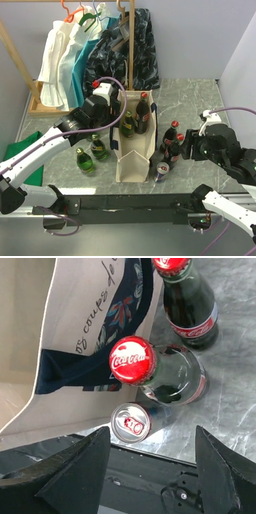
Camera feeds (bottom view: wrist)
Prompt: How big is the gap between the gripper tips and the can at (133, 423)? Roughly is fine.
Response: About 15 cm.

